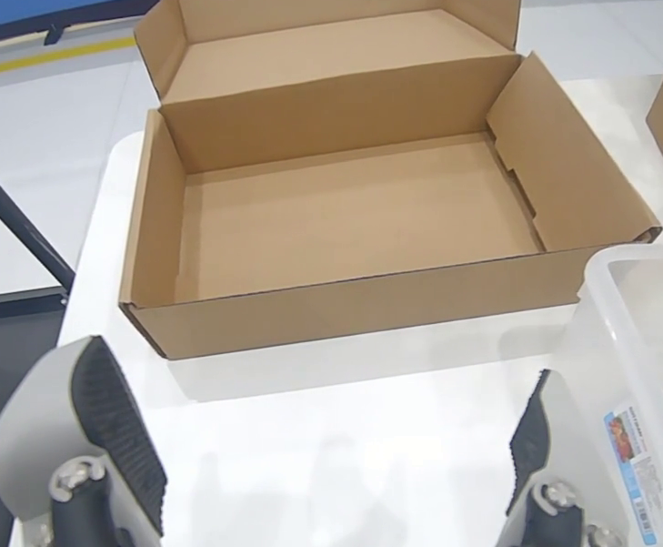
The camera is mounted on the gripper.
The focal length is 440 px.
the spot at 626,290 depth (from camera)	237 millimetres
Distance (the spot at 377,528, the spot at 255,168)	321 millimetres
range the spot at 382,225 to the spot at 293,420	179 millimetres
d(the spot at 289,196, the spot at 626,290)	259 millimetres
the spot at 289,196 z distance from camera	396 millimetres
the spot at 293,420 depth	270 millimetres
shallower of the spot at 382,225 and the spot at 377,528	the spot at 377,528
